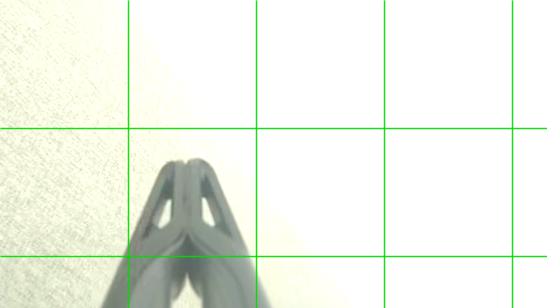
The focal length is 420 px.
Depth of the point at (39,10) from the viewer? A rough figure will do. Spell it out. Twenty-five centimetres.
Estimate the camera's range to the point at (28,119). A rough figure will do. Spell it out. Twenty-one centimetres.
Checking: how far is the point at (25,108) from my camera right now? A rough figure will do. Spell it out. Twenty-one centimetres.
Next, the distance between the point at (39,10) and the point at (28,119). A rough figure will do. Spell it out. Nine centimetres.
